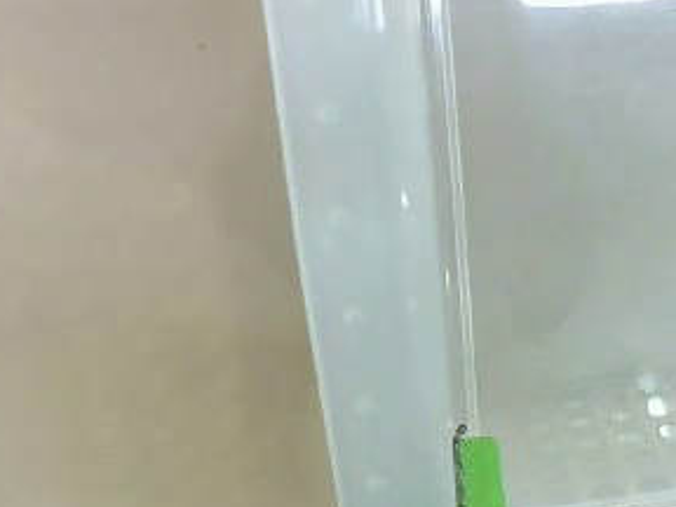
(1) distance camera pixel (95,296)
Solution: 19.9 centimeters
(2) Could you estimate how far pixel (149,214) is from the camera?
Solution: 18.9 centimeters
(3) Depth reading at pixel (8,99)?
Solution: 18.4 centimeters
